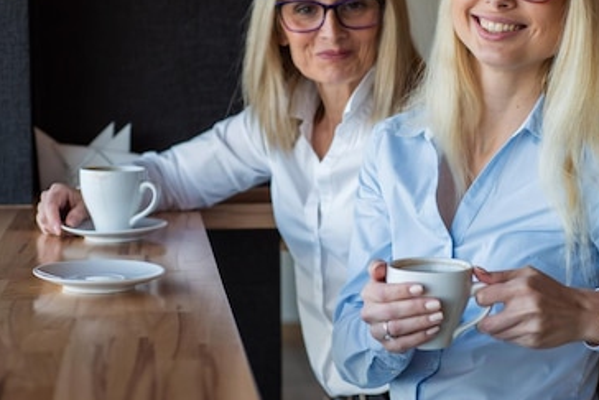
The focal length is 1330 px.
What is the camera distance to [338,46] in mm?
2126

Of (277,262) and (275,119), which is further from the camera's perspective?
(277,262)

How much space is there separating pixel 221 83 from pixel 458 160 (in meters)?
1.06

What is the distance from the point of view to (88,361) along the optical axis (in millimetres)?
1208

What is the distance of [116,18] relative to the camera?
2657 millimetres

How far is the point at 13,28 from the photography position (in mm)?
2399

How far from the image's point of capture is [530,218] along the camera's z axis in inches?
63.4

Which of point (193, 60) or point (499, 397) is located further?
point (193, 60)

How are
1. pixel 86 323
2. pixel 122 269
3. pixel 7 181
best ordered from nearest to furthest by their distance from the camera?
pixel 86 323 → pixel 122 269 → pixel 7 181

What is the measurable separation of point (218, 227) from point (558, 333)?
41.5 inches

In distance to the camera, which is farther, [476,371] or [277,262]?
[277,262]

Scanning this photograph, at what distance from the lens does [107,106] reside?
2.69 m

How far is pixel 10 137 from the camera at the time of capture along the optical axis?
7.98ft

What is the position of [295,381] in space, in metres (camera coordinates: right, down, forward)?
(-0.01, 0.66, 4.87)

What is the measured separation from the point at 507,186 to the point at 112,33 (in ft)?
4.07

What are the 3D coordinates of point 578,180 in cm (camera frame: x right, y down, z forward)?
(33, -2, 156)

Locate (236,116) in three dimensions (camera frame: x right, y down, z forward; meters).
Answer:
(-0.12, -0.16, 2.48)

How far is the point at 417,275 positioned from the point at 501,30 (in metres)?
0.46

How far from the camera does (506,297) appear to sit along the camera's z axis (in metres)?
1.39

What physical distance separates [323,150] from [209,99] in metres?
0.52

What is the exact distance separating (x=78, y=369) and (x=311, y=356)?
108 centimetres

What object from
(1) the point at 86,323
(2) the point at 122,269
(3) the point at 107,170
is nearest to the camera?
(1) the point at 86,323

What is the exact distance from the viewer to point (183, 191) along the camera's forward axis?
237 cm
